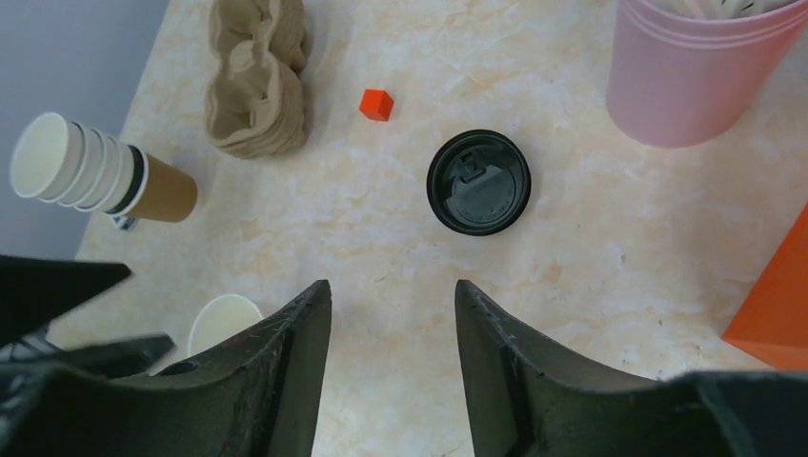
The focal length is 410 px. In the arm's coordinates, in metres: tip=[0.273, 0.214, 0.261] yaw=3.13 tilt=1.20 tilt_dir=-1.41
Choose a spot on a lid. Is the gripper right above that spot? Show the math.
Lid: at (478, 180)
Spot straight below the gripper: (506, 328)
Error right in the picture ~ -0.011 m
Error up in the picture ~ 0.132 m
Picture right, in the arm's axes = (cos(yaw), sin(yaw)) = (cos(3.13), sin(3.13)) = (-1.000, 0.012)
Picture up, in the arm's axes = (-sin(yaw), cos(yaw)) = (-0.012, -1.000)
Move = error right * picture right + error up * picture up = -0.011 * (-1.000, 0.012) + 0.132 * (-0.012, -1.000) = (0.009, -0.132) m
Goal = tip + move = (0.273, 0.214) + (0.009, -0.132) = (0.282, 0.082) m
Length of the move = sqrt(0.009**2 + (-0.132)**2) = 0.132 m
Lined up (within 0.02 m)? 0.132 >= 0.02, so no
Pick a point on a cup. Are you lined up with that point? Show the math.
Cup: at (49, 149)
Spot straight below the gripper: (506, 328)
Error right in the picture ~ -0.400 m
Error up in the picture ~ 0.169 m
Picture right, in the arm's axes = (cos(yaw), sin(yaw)) = (cos(3.13), sin(3.13)) = (-1.000, 0.012)
Picture up, in the arm's axes = (-sin(yaw), cos(yaw)) = (-0.012, -1.000)
Move = error right * picture right + error up * picture up = -0.400 * (-1.000, 0.012) + 0.169 * (-0.012, -1.000) = (0.398, -0.174) m
Goal = tip + move = (0.273, 0.214) + (0.398, -0.174) = (0.671, 0.040) m
Length of the move = sqrt(0.398**2 + (-0.174)**2) = 0.434 m
Lined up (within 0.02 m)? 0.434 >= 0.02, so no
